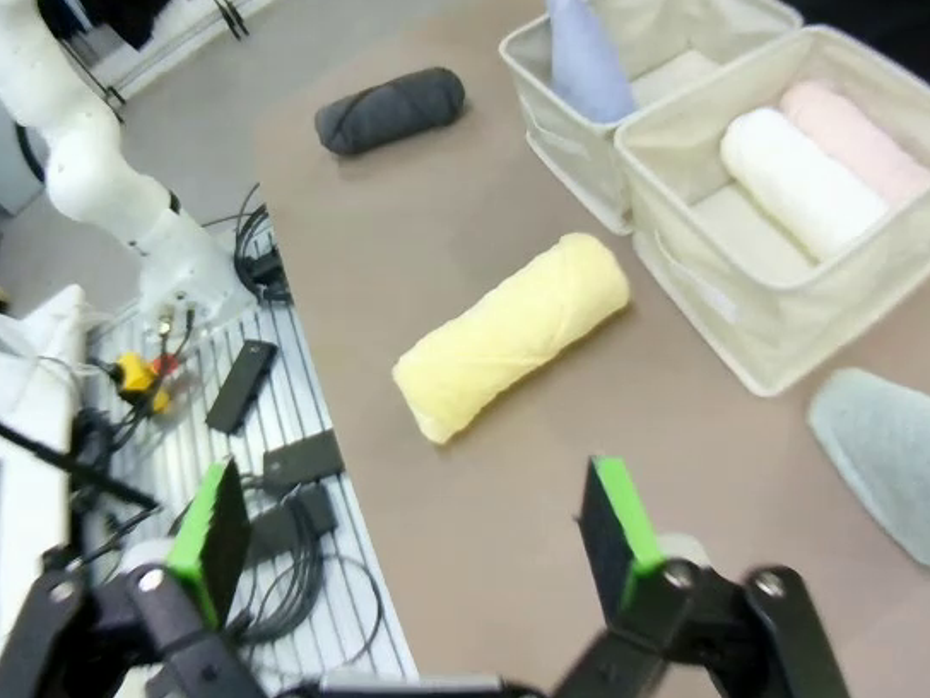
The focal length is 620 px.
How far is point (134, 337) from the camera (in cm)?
108.6
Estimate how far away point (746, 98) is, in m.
0.51
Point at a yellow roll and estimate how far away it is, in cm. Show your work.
Position in the image: (546, 307)
Edge pixels: (410, 408), (610, 255)
Size in pixels = √((610 − 410)² + (408 − 255)²) = 252 px
Physical size ≈ 21.7 cm
Distance = focal length × physical size ÷ size in pixels = 620 × 21.7 ÷ 252 = 53.4 cm
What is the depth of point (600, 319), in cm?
53.4
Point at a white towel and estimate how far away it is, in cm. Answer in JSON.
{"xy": [812, 195], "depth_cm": 44.1}
